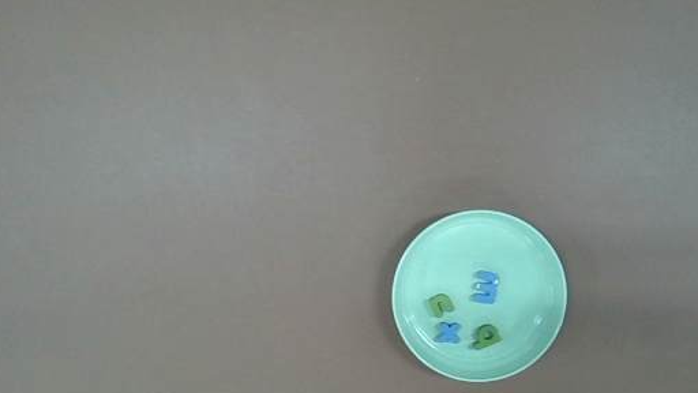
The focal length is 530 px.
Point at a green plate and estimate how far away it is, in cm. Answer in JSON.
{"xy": [525, 250], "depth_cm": 61.8}
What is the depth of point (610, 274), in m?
0.629
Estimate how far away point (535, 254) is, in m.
0.615
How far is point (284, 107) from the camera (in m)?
0.616
